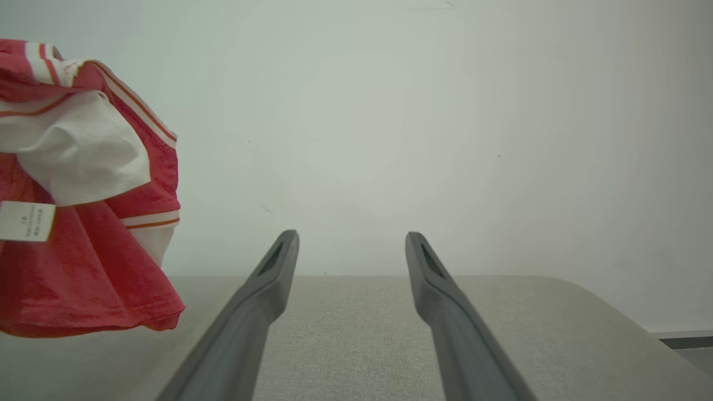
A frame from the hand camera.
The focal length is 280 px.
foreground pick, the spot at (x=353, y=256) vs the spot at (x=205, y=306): the spot at (x=205, y=306)
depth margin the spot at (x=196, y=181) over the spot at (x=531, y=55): 104 mm
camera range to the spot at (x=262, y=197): 632 mm
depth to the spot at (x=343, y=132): 585 mm
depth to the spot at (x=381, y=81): 554 mm
